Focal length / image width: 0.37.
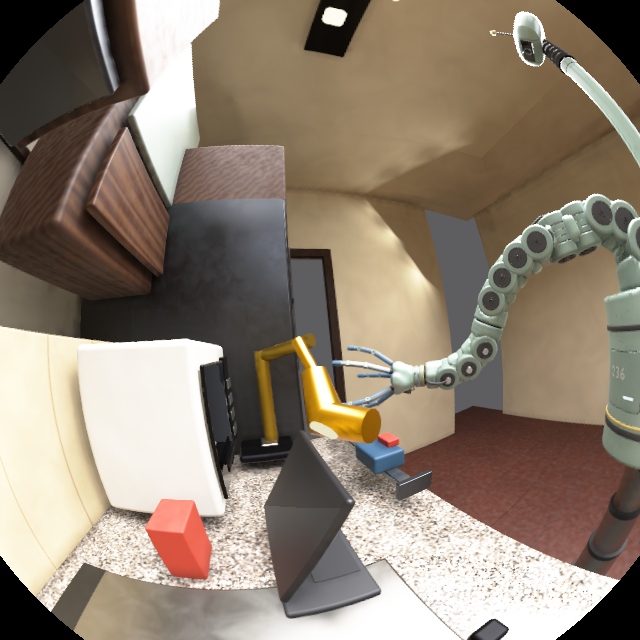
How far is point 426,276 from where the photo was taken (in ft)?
8.554

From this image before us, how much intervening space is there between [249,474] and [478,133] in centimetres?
283.7

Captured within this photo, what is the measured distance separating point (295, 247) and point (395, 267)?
1.106 meters

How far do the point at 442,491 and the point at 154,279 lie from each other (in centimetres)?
232.8

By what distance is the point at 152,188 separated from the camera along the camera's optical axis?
60.8 centimetres

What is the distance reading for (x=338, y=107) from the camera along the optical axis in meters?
1.276

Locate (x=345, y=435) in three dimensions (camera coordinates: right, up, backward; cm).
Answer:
(5.5, -24.7, -47.0)

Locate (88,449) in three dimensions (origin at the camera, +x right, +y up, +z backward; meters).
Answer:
(-0.561, -0.314, -0.321)

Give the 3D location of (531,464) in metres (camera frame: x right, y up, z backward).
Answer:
(1.857, -1.269, -1.232)

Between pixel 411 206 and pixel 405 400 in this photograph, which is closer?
pixel 405 400

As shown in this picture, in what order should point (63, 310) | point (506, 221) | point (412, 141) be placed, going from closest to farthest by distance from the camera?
1. point (63, 310)
2. point (412, 141)
3. point (506, 221)

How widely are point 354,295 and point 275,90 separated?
191.8 centimetres

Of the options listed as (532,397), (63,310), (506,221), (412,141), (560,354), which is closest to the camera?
(63,310)

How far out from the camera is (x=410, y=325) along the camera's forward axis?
244.7cm

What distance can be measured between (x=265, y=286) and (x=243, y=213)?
34.7 cm

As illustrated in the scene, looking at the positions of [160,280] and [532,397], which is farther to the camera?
[532,397]

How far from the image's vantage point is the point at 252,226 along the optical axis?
3.039 ft

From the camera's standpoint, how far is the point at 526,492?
95.0 centimetres

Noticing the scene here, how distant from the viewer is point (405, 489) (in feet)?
1.279

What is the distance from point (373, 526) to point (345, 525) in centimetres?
6.0

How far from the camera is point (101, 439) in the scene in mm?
306

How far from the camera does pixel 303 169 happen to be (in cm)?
200.4

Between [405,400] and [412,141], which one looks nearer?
[412,141]
